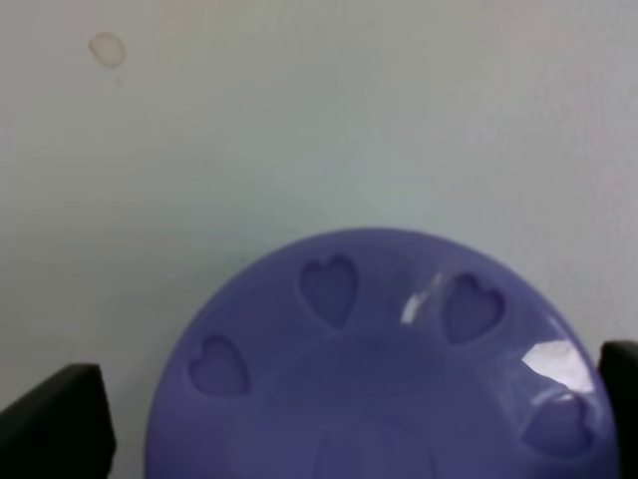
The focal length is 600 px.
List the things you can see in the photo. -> A shiny purple round object with heart shapes, a pale surface, and dark gripper fingers at the edges.
Please tell me the depth of the lid located at (378, 368) as seen from the camera. In cm, please. Leave out the unit. -> 9.0
Give me the range from the camera to the surface at (56, 197). In cm, please. Leave out the unit. -> 14.9
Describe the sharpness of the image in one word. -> Blurry
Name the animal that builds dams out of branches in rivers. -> The beaver
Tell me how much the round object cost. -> Can't tell from the photo.
What's the camera depth reading for the surface at (320, 33) in cm? Leave out the unit. -> 14.6
Which is the more faraway one, the surface at (285, 420) or the surface at (264, 190)? -> surface at (264, 190)
